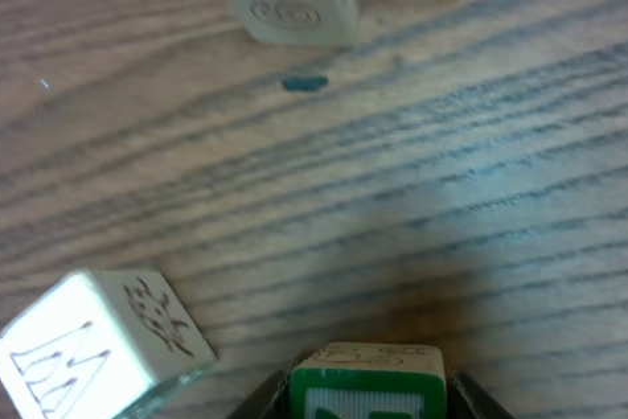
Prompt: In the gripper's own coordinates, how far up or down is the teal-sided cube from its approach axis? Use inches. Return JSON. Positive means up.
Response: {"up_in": 0.5}

